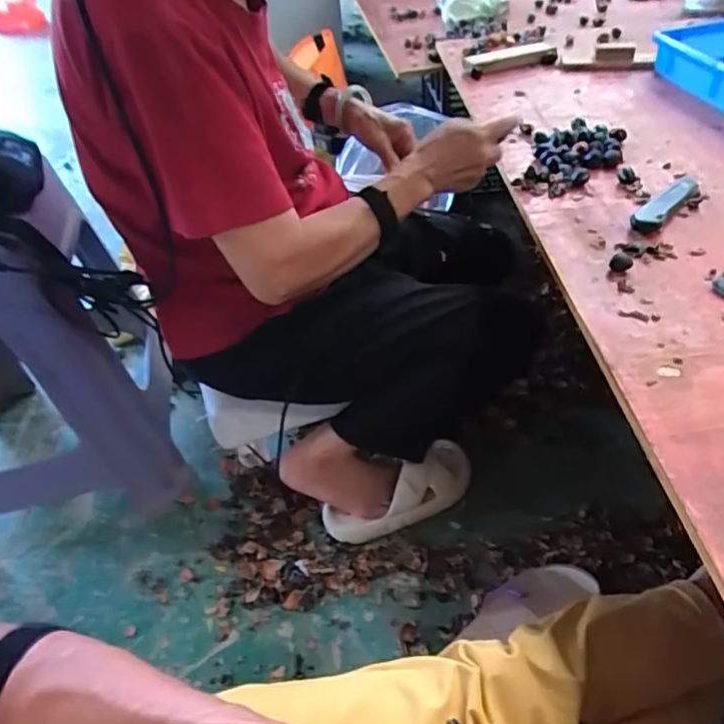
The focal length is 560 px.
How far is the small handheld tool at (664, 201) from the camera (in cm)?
68.0
